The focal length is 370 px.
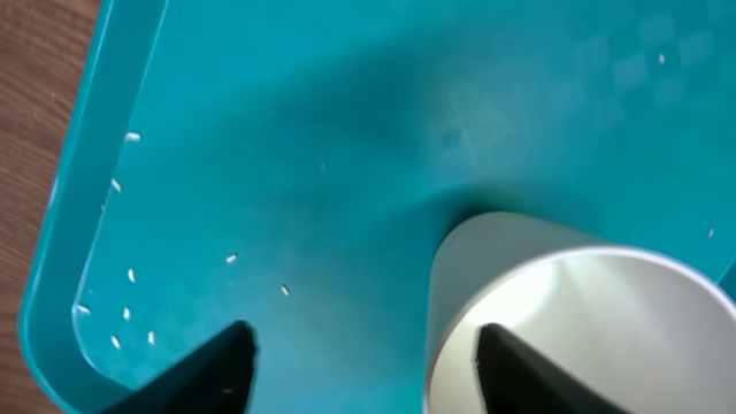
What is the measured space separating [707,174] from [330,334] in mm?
181

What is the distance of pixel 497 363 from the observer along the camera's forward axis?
8.8cm

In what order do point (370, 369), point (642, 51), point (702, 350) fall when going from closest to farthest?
point (702, 350), point (642, 51), point (370, 369)

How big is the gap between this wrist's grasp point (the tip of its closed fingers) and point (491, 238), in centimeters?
5.8

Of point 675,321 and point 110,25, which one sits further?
point 110,25

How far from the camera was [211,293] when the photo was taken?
18.6cm

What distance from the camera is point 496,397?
0.090 metres

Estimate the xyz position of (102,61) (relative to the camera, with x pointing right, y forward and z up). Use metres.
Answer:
(-0.111, 0.157, 0.061)

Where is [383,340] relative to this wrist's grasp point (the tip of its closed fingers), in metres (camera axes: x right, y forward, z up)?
(0.009, 0.088, -0.032)

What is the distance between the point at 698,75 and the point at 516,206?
0.285ft

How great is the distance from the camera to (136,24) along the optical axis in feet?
0.522

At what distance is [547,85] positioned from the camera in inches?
6.08

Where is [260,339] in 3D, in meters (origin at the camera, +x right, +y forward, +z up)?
(-0.053, 0.189, -0.068)

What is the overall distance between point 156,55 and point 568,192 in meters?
0.192

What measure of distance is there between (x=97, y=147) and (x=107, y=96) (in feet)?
0.080

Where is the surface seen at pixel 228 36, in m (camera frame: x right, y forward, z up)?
(-0.059, 0.161, 0.073)

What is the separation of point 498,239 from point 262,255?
0.110 metres

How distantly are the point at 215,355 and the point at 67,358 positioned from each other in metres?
0.177

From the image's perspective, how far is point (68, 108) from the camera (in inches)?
6.97

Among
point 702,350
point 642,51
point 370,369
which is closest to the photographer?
point 702,350

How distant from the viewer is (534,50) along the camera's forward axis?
0.152 meters

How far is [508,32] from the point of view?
15.2 cm

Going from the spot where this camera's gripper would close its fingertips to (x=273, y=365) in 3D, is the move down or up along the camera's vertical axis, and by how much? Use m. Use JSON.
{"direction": "down", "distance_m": 0.047}

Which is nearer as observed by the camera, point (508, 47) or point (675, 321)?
point (675, 321)

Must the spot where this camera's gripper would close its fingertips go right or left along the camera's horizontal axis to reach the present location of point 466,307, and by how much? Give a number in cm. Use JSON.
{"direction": "right", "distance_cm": 2.3}

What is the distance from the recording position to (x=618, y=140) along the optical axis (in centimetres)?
15.6

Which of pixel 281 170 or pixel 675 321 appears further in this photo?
pixel 281 170
